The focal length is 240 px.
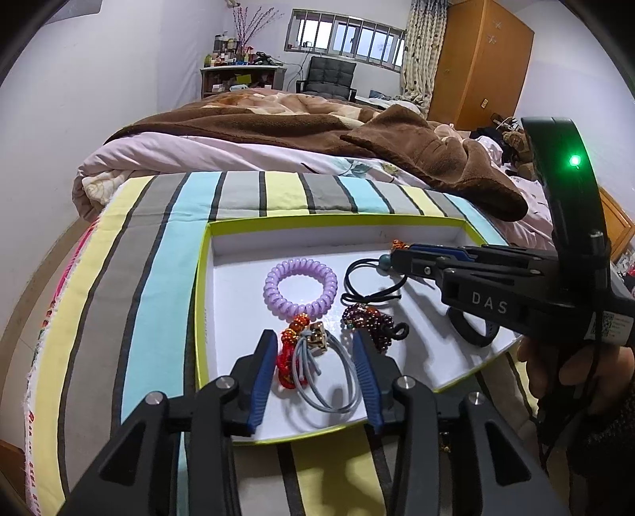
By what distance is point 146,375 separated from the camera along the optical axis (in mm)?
115

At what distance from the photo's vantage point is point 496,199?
0.445 meters

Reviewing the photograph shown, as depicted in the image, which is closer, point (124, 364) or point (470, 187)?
point (124, 364)

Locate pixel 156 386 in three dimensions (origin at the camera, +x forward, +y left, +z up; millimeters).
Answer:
(113, 95, -68)

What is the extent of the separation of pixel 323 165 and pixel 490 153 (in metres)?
0.898

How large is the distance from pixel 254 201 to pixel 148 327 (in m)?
0.165

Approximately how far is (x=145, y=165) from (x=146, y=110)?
4.294 ft

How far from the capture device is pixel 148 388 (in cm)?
11.0

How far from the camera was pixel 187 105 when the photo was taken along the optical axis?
0.617 m

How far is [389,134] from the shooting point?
58.6 centimetres

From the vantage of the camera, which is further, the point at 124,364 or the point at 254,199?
the point at 254,199

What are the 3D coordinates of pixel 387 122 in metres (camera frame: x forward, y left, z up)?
(0.610, -0.223, 0.456)

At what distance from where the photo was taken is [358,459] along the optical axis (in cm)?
10.6

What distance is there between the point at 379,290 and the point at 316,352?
77mm

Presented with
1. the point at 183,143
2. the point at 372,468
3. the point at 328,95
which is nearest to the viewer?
the point at 372,468

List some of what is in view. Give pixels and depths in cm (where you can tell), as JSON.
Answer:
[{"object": "dark red bead bracelet", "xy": [367, 320]}, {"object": "teal bead", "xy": [385, 262], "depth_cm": 20.2}, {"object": "purple spiral band", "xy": [300, 291]}, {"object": "brown blanket", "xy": [301, 123], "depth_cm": 58.4}, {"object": "striped cloth", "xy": [158, 246], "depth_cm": 18.7}, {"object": "flower charm", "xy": [317, 336], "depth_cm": 13.0}]

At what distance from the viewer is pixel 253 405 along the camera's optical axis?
0.071 m

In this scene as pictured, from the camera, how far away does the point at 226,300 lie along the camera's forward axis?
16.4cm
